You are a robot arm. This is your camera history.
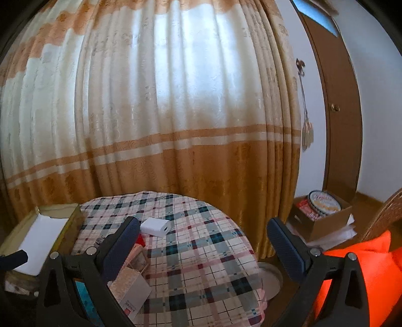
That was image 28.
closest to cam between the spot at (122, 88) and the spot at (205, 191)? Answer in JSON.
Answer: {"estimate": "spot at (122, 88)"}
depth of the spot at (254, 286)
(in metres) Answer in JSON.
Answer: {"estimate_m": 0.148}
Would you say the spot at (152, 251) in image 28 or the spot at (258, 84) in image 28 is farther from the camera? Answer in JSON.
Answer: {"estimate": "spot at (258, 84) in image 28"}
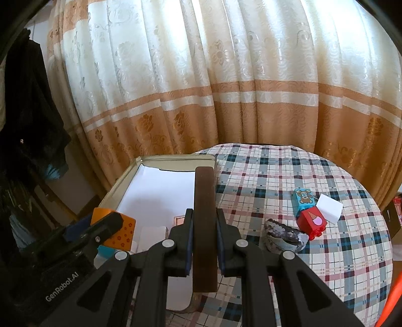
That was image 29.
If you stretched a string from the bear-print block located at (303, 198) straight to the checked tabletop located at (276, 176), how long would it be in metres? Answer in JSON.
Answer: {"estimate_m": 0.105}
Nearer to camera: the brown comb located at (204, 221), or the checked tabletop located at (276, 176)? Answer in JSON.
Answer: {"estimate": "brown comb"}
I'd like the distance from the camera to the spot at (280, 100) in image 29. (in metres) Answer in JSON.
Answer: {"estimate_m": 0.357}
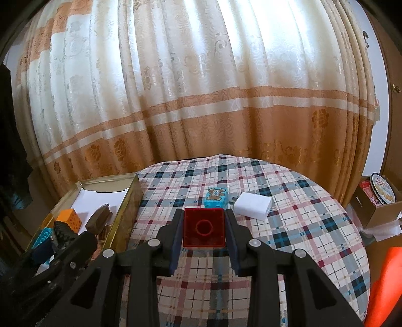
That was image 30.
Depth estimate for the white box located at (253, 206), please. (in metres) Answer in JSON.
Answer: {"estimate_m": 0.220}
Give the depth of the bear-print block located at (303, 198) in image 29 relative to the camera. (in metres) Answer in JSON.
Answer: {"estimate_m": 0.210}
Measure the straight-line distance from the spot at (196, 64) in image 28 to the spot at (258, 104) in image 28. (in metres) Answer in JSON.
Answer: {"estimate_m": 0.300}
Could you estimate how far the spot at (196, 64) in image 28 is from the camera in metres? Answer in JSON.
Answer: {"estimate_m": 0.516}
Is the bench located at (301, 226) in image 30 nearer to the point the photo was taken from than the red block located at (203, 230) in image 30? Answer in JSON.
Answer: {"estimate": false}
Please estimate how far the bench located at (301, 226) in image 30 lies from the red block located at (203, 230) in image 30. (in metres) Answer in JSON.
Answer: {"estimate_m": 0.160}
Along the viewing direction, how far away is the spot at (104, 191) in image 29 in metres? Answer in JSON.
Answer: {"estimate_m": 1.146}
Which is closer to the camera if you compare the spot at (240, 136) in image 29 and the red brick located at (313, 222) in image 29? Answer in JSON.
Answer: {"estimate": "red brick located at (313, 222) in image 29"}
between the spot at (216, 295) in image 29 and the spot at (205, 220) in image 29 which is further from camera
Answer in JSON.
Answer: {"estimate": "spot at (216, 295) in image 29"}
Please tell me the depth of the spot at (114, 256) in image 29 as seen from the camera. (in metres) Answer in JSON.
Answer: {"estimate_m": 0.061}
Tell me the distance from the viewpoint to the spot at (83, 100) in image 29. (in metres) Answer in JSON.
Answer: {"estimate_m": 0.611}
